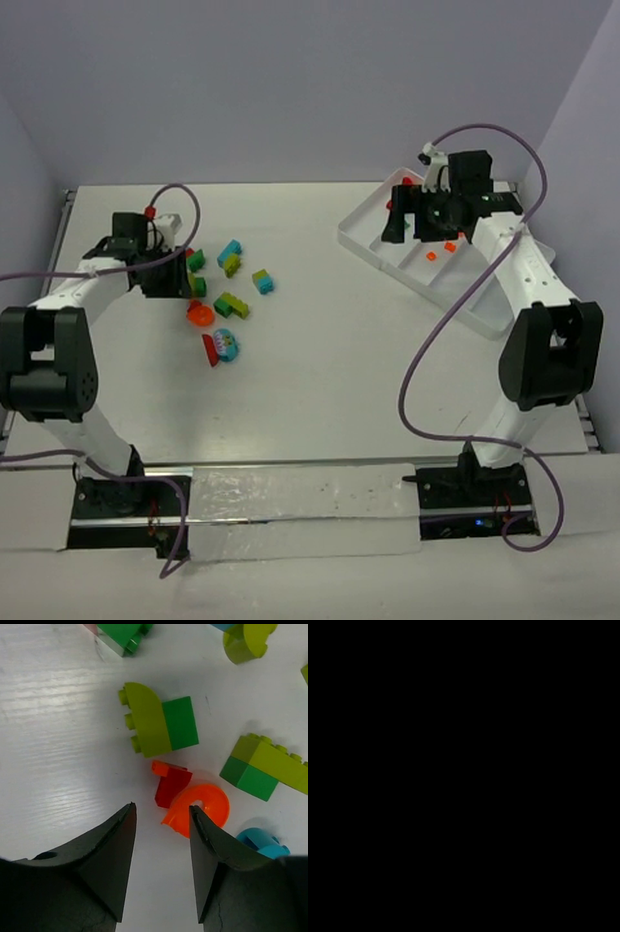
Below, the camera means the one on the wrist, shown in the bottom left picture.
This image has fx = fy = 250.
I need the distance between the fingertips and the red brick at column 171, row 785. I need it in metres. approx. 0.043m
